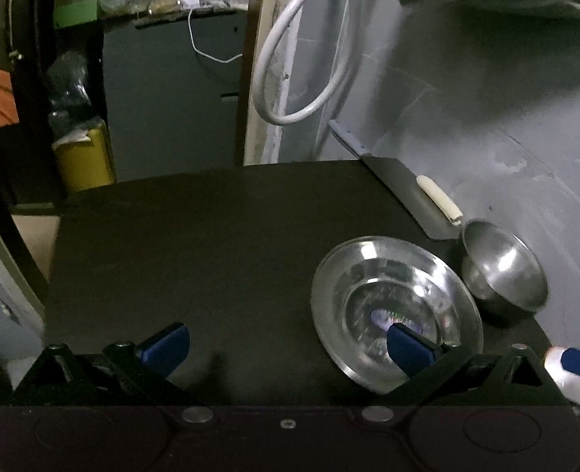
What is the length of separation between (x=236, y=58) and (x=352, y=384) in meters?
0.956

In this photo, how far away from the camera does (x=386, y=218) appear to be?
354 mm

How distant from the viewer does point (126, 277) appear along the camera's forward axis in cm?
22.9

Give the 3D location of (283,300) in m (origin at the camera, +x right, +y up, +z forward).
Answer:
(-0.005, -0.052, 0.244)

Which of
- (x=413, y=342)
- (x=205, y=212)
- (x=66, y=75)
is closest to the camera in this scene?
(x=413, y=342)

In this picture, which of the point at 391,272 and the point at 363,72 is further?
the point at 363,72

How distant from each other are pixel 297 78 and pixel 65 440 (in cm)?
67.8

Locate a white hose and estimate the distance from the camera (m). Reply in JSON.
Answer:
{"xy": [262, 71], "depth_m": 0.444}

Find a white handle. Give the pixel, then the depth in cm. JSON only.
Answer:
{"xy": [440, 199], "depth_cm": 39.3}

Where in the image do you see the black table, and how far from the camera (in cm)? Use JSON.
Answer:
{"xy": [203, 256], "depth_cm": 26.2}

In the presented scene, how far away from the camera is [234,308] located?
9.02 inches

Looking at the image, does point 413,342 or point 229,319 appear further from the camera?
point 229,319

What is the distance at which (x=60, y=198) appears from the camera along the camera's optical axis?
1.196 m

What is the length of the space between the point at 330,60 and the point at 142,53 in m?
0.569

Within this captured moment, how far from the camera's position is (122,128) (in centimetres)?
86.2

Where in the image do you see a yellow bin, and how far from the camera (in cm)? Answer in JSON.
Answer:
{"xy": [84, 160], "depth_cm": 119.0}

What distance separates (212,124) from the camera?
983mm

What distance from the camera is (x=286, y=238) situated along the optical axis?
0.978 ft

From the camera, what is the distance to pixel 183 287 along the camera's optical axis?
0.234 m

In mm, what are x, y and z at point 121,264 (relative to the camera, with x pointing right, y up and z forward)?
(-146, -24, 237)

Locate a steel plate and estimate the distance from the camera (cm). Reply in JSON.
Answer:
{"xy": [396, 310], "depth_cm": 25.5}

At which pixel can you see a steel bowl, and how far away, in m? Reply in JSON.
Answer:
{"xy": [504, 271], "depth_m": 0.295}

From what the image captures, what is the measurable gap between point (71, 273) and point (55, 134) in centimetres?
128.6
